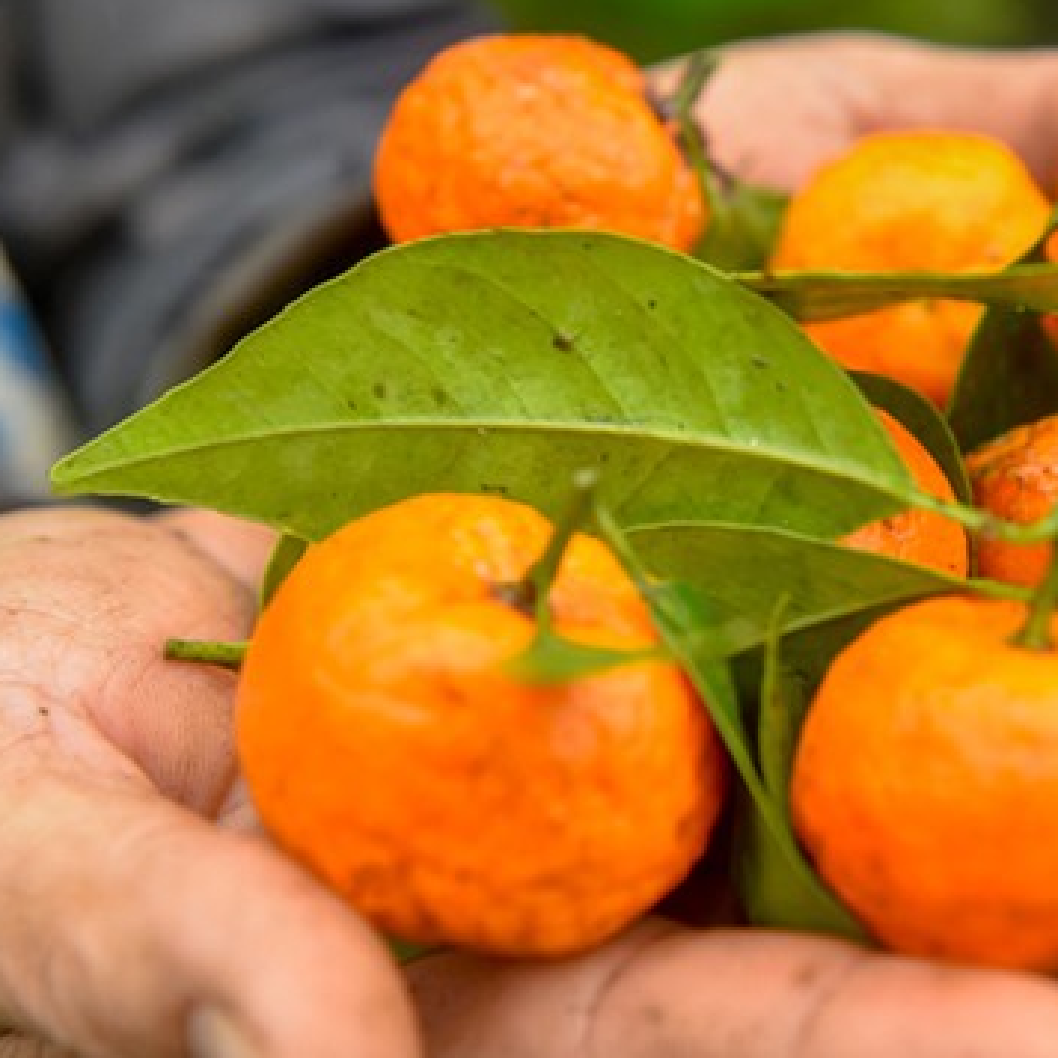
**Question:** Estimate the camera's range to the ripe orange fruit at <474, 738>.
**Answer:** Somewhere near 0.272 meters.

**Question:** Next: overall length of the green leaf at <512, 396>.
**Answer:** close to 0.077 meters

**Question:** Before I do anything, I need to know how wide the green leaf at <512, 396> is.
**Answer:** It's about 0.026 meters across.

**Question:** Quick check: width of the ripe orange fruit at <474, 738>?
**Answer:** I'd say 0.043 meters.

